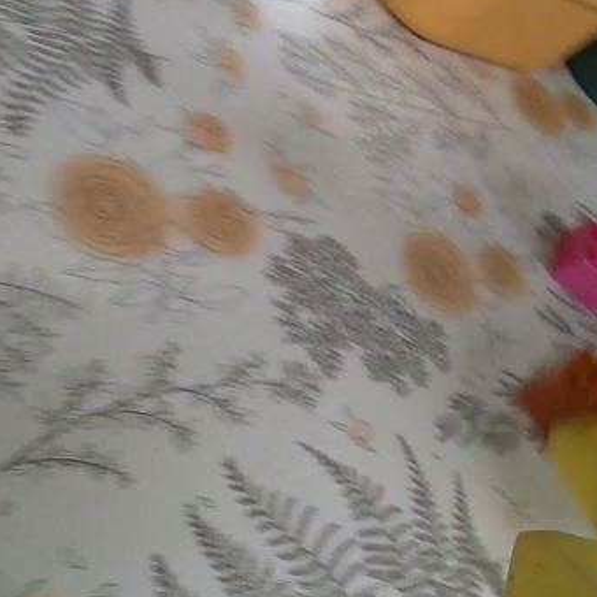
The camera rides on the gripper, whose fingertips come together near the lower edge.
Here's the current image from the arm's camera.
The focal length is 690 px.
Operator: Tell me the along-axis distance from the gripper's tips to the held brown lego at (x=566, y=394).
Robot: 13.0 centimetres
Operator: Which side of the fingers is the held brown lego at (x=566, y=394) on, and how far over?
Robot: right: 11.4 centimetres
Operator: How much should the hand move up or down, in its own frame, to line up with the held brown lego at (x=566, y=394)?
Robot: down: 5.2 centimetres
